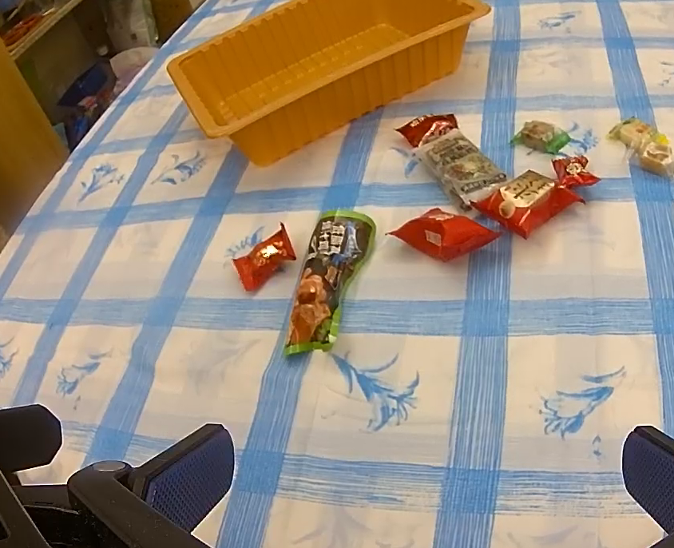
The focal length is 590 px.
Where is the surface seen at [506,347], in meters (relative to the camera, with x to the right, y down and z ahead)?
(0.099, 0.043, 0.338)

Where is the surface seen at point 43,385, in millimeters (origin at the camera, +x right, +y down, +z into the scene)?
(-239, 86, 434)

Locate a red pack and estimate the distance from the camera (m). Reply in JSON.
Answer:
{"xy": [444, 233], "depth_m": 0.368}

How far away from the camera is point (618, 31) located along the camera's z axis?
1.730 ft

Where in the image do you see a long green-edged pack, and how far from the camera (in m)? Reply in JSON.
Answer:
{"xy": [326, 279], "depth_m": 0.384}

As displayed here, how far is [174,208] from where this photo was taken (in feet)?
1.728

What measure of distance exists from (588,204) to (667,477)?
12.84 inches

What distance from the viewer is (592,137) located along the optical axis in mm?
432

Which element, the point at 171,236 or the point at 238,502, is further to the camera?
the point at 171,236

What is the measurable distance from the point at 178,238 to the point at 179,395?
0.157 m

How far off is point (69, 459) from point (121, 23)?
1.402 metres

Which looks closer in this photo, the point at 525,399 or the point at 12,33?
the point at 525,399

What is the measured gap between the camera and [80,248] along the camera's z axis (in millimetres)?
537

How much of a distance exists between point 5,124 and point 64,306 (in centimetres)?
82.8

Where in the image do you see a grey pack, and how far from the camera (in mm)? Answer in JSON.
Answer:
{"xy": [461, 161], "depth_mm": 423}

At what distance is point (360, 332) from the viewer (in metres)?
0.378

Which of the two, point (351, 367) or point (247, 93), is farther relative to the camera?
point (247, 93)

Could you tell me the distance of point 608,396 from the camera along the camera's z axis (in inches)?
11.72

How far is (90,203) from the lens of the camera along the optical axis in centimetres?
58.3

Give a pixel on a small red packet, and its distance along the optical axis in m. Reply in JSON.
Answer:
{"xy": [263, 255], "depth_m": 0.425}

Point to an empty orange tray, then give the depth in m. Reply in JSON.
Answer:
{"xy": [327, 47], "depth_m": 0.642}

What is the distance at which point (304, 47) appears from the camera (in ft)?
2.080
